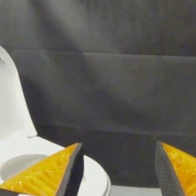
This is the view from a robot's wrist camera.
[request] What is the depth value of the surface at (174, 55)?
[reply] 699 millimetres.
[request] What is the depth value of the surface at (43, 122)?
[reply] 955 millimetres.
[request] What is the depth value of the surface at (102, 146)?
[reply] 918 millimetres.
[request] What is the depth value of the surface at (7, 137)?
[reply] 679 millimetres.
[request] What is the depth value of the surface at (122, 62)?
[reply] 761 millimetres.
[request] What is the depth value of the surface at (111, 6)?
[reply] 690 millimetres.
